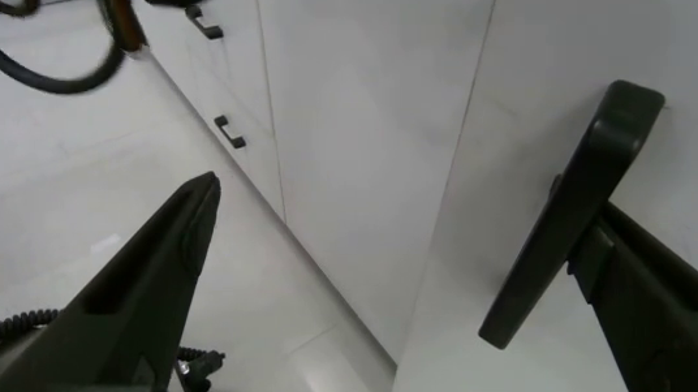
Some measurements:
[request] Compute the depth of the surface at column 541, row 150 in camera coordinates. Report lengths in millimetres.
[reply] 267 mm
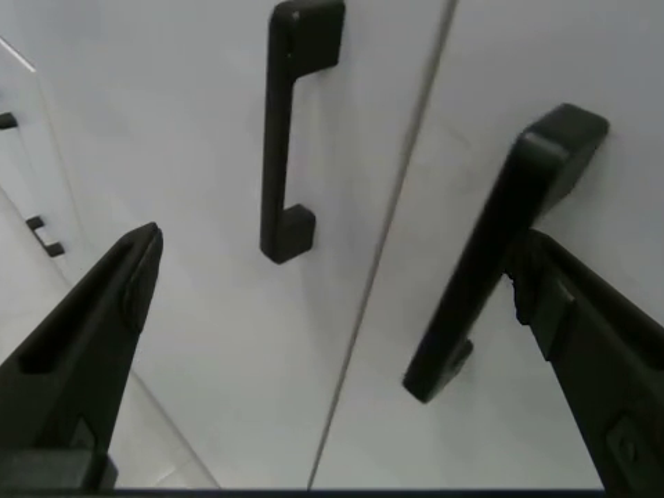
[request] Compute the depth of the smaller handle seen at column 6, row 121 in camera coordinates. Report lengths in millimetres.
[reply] 521 mm
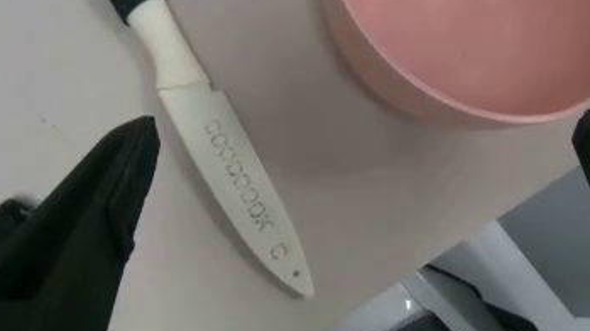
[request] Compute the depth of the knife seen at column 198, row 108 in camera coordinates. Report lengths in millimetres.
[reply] 268 mm
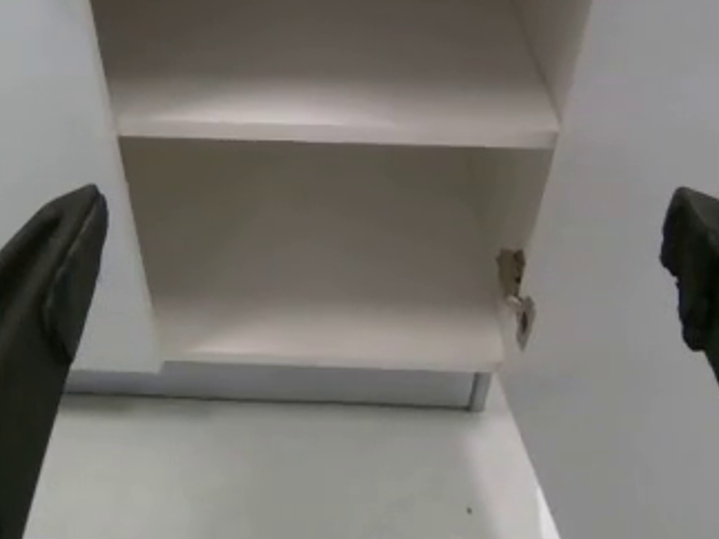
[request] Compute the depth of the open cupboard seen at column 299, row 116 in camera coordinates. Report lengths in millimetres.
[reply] 598 mm
